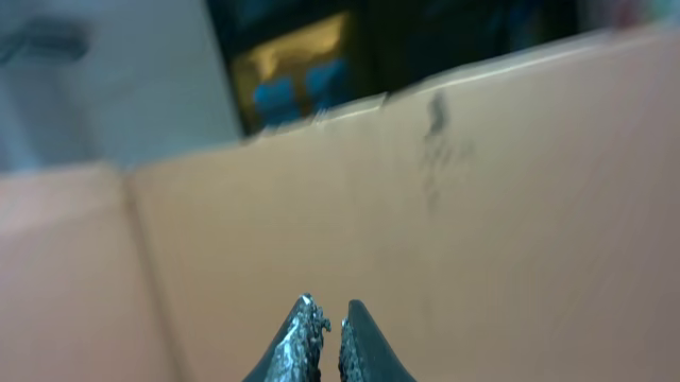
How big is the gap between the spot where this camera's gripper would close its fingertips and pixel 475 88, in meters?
0.601

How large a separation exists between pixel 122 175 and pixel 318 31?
5.742ft

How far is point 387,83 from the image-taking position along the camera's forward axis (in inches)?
90.26

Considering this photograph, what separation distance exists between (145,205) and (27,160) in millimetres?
2592

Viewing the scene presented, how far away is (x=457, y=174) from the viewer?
2.139 ft

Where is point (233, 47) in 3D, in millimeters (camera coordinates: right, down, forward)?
(-805, -1107, 2668)

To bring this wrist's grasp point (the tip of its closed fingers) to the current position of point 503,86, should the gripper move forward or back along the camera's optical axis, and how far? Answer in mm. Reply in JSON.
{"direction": "forward", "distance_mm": 488}

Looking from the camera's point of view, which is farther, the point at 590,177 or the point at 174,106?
the point at 174,106

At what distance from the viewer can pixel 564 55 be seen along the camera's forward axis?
535 mm

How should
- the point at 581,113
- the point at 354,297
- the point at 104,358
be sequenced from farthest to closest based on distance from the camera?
the point at 104,358 → the point at 354,297 → the point at 581,113

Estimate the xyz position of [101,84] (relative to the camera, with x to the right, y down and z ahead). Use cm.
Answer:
(-203.8, -91.2, 295.8)

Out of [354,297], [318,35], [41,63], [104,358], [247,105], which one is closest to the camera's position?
[354,297]

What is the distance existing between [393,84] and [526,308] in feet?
6.118

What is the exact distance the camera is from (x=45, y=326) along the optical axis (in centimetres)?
87.9

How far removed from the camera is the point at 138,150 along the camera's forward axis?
9.943ft

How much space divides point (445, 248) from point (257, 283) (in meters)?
0.512

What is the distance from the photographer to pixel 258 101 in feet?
8.853

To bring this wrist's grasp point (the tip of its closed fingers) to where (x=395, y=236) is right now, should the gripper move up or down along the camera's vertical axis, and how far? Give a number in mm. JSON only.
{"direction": "down", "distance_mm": 64}

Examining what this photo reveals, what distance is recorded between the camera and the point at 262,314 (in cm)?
94.2

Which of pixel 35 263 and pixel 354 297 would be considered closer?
pixel 354 297

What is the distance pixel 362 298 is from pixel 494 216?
13.74 inches

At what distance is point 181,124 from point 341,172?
8.162ft

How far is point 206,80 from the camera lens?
2646 mm

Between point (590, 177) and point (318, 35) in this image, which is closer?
point (590, 177)

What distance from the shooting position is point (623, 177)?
0.546 meters

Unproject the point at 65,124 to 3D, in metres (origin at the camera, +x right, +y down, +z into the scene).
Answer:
(-2.424, -0.580, 3.048)

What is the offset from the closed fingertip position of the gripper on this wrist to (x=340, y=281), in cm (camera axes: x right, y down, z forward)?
(0.9, 18.4, 72.4)
